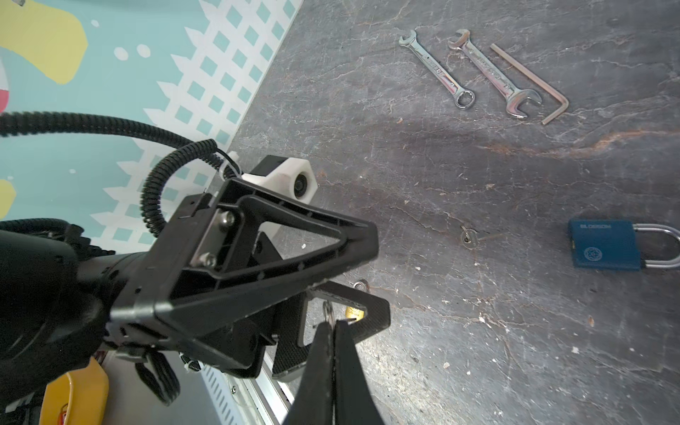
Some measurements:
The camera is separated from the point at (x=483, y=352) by 22.1 centimetres.
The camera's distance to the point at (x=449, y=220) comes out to 26.6 centimetres.
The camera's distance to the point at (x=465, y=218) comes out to 25.8 centimetres.
